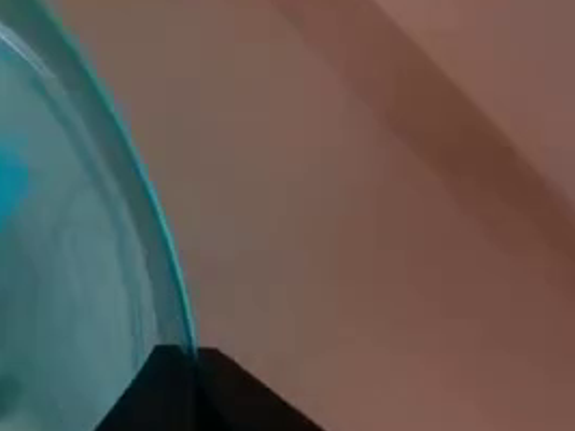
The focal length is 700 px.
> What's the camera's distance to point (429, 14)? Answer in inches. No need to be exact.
5
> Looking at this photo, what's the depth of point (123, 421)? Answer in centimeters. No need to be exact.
7
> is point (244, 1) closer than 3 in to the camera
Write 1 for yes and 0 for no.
0
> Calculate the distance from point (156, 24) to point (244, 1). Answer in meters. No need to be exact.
0.02
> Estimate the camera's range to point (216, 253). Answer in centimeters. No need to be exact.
15
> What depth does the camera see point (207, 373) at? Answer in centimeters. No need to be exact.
9
